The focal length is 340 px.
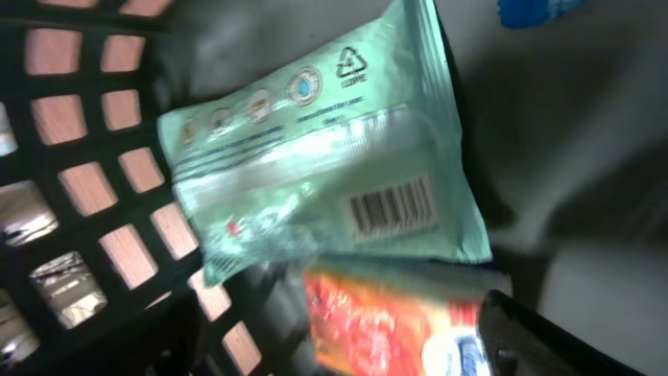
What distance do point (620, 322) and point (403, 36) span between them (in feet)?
0.407

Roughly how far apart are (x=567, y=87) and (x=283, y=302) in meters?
0.164

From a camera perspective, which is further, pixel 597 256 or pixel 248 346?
pixel 248 346

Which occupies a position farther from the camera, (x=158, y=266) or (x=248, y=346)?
(x=248, y=346)

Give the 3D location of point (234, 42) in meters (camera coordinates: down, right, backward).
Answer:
(-0.063, -0.044, -0.144)

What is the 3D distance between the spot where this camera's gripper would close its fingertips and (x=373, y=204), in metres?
0.038

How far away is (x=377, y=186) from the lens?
115mm

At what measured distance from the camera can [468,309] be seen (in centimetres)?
11.7

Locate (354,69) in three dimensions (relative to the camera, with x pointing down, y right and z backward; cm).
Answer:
(-3.9, 0.6, -11.2)

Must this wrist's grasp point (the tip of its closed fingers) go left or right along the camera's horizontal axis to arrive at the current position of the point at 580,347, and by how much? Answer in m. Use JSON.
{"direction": "right", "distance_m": 0.047}

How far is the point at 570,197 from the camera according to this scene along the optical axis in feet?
0.367

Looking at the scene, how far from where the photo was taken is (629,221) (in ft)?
0.350

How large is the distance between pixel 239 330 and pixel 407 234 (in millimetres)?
118

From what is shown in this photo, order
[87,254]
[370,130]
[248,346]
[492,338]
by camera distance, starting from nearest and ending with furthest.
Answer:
[492,338] < [370,130] < [87,254] < [248,346]

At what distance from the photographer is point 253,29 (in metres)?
0.138

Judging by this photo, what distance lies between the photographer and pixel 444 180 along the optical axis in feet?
0.368

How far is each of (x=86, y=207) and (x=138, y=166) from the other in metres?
0.030

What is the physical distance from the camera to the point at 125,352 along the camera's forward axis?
6.7cm

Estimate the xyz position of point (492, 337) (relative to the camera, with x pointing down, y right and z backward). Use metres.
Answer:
(0.039, 0.041, -0.088)

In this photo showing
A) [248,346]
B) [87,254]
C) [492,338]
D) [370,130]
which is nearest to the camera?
[492,338]

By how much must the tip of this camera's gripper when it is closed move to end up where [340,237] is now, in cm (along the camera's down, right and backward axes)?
(-1.6, 0.2, -2.6)

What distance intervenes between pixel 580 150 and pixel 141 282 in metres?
0.179

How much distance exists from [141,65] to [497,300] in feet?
0.585

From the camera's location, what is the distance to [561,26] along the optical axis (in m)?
0.097

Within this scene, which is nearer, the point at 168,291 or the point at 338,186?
the point at 338,186

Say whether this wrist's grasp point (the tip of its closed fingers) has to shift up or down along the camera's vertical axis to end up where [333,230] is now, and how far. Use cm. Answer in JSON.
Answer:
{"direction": "up", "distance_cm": 1.9}

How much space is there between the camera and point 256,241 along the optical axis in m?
0.133
